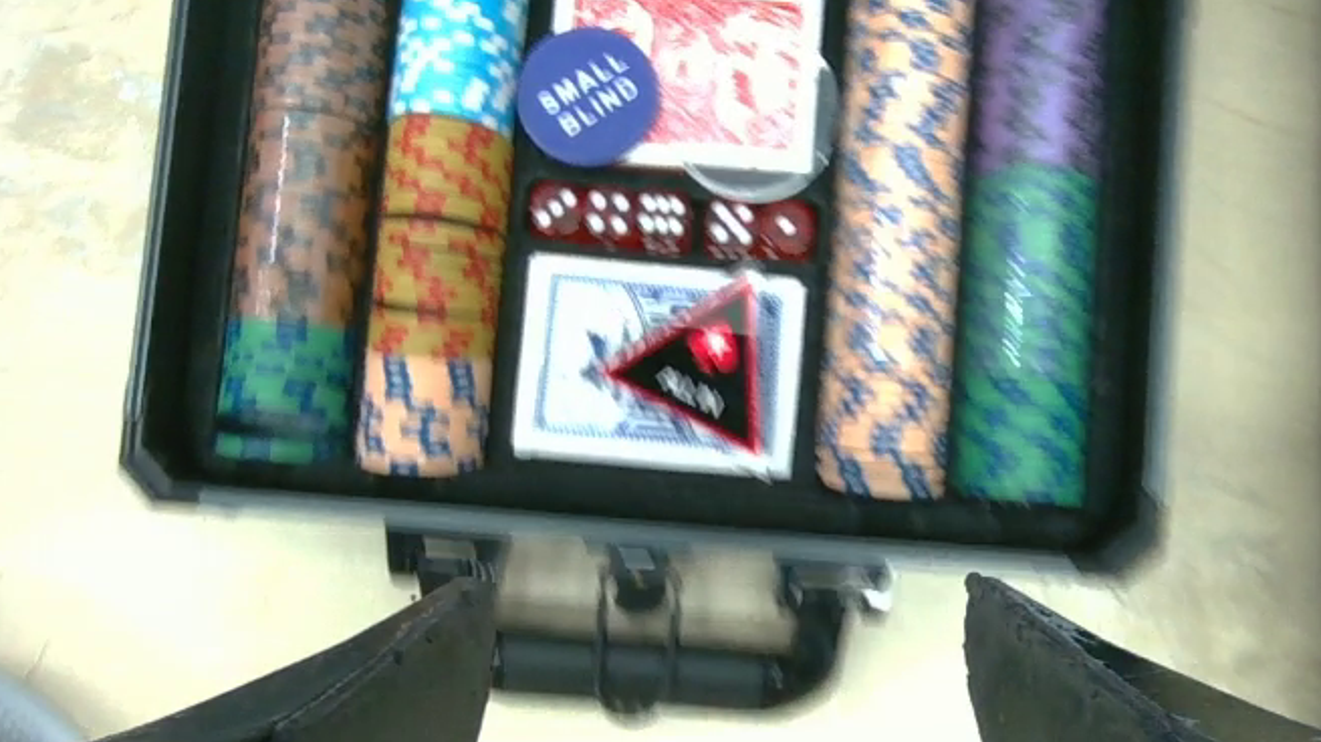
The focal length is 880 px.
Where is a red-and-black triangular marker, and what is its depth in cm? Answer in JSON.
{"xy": [690, 367], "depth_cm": 28.7}
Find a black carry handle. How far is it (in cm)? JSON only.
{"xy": [626, 674], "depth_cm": 29.0}
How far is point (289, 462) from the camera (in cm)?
27.1
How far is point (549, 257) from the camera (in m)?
0.292
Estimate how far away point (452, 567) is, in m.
0.274
